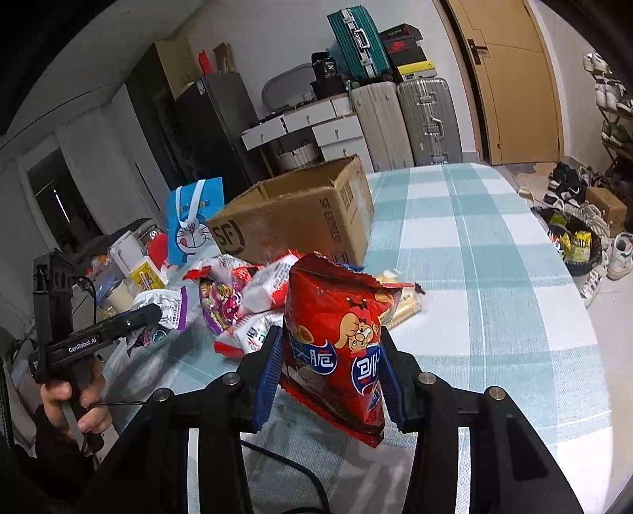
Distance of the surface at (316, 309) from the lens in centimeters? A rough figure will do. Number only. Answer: 9
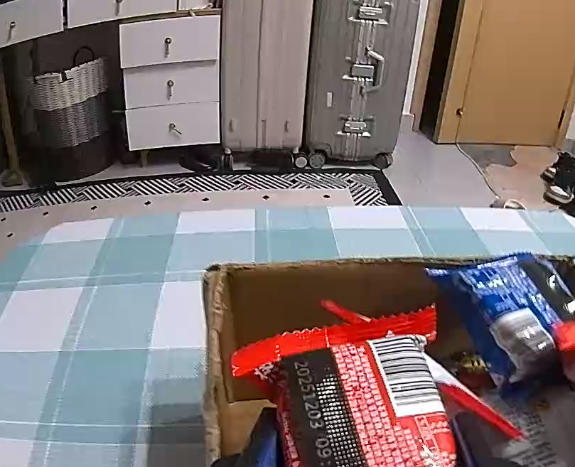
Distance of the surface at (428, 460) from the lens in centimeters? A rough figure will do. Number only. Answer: 9
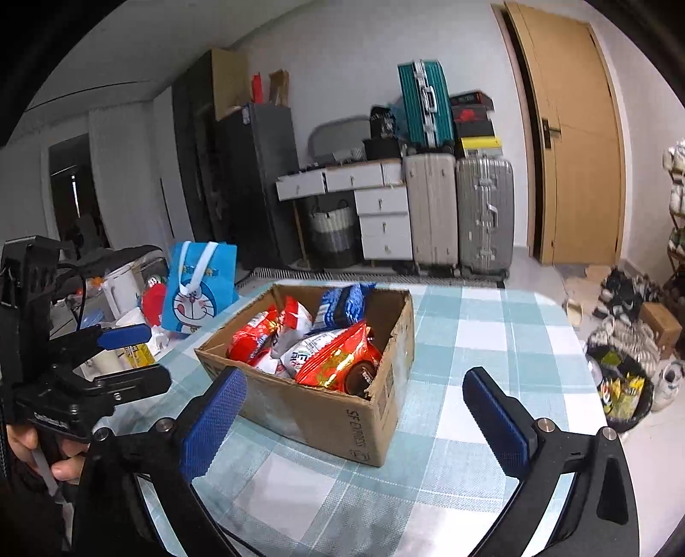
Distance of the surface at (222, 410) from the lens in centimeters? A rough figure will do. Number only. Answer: 8
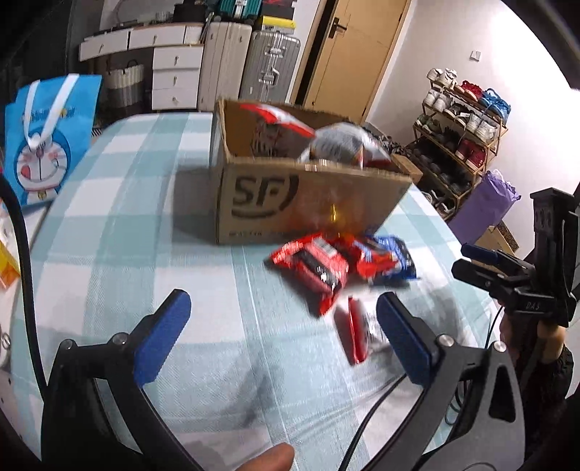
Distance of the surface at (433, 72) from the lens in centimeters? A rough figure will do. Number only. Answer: 169
